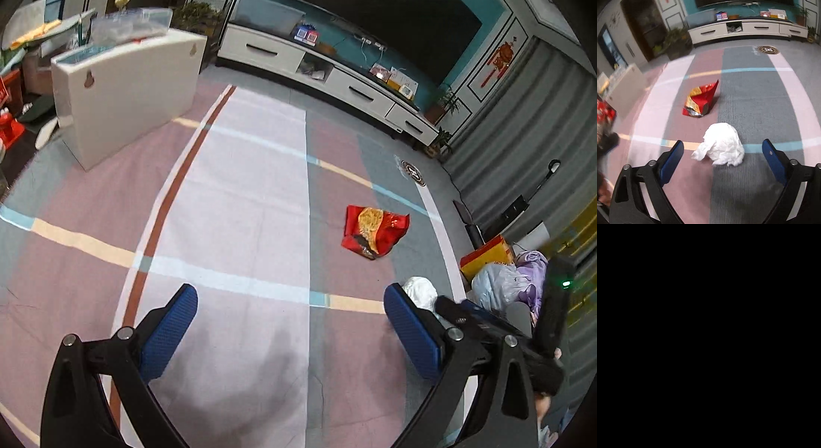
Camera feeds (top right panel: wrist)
- Order the crumpled white paper wad at pixel 722,145 and the round floor plate at pixel 768,50 by distance to the camera: which is closest?
- The nearer one is the crumpled white paper wad.
- How wide is the crumpled white paper wad at pixel 722,145, for grasping purposes?
- Roughly 6.3 cm.
